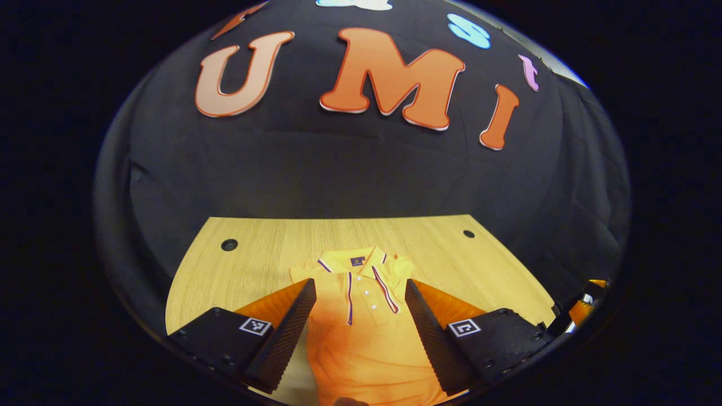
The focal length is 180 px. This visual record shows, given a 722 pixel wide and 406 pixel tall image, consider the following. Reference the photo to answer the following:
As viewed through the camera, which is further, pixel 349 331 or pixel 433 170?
pixel 433 170

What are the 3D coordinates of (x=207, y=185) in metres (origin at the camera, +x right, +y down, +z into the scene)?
(-0.490, -0.077, 0.416)

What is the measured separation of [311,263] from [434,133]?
537 mm

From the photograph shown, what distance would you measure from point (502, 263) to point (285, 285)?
0.683 metres

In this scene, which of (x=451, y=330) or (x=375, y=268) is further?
(x=375, y=268)

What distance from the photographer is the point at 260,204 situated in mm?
522

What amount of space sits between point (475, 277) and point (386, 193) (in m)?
0.420

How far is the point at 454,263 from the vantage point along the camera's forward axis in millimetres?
468

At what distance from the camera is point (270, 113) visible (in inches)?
13.80

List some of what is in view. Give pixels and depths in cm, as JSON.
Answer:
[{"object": "light wooden table", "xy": [254, 265], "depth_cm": 39.2}]

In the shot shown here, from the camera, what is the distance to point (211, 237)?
1.411 feet

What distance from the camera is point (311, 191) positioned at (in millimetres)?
529

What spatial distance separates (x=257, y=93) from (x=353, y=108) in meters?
0.254

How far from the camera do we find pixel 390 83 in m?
0.345

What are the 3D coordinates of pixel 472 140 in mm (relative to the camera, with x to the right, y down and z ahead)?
(360, -243, 466)

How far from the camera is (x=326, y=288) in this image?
1.208 ft

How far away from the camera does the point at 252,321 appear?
0.205ft

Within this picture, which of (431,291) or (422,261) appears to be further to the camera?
(422,261)
